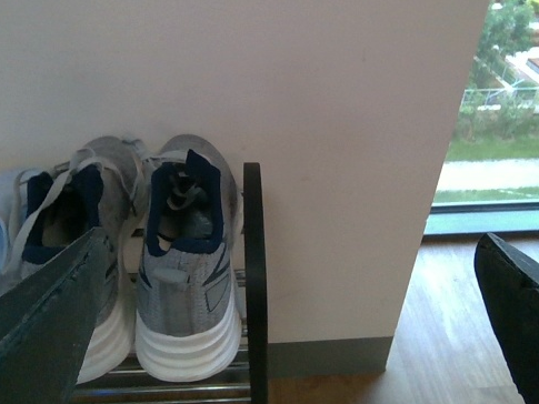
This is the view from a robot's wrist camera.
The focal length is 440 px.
- horizontal and vertical end effector correction for the floor sneaker seen at 187,340: 6.2 cm left, then 23.4 cm down
